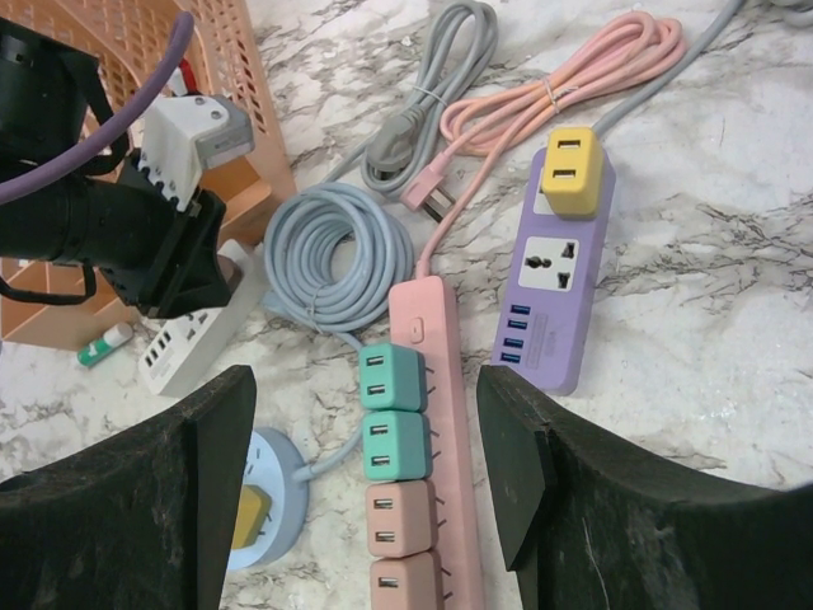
Estimate the offset from the camera to the white power strip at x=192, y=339 in millimetres, expressed along x right, y down, z forward.
(-180, 28, 494)

x, y, z in millimetres of the yellow plug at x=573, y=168 relative to the camera (x right, y down, z forward)?
(101, -78, 306)

